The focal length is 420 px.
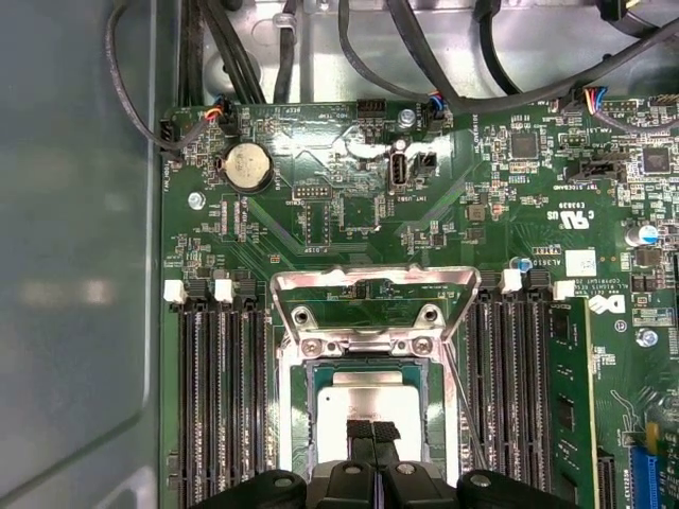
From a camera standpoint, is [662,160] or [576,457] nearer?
[576,457]

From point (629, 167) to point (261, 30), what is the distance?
0.608ft

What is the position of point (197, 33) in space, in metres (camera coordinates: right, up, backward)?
(-0.070, 0.113, -0.207)

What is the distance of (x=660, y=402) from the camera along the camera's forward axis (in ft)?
0.580

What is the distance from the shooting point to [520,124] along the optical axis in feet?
0.612

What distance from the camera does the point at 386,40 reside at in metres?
0.206

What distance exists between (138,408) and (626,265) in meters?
0.215

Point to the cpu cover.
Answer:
[371,278]

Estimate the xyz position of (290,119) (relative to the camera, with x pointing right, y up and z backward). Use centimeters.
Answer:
(-2.1, 6.4, -18.9)

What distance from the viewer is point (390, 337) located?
176mm

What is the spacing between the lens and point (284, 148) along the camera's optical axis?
0.617 feet

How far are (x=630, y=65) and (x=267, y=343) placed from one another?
0.703 feet

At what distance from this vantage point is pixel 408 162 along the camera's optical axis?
0.186 meters

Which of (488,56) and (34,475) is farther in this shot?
(488,56)

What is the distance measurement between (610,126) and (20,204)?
223 millimetres

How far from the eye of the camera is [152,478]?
0.582 feet

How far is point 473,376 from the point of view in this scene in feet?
0.583

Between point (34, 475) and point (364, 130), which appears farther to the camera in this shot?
point (364, 130)
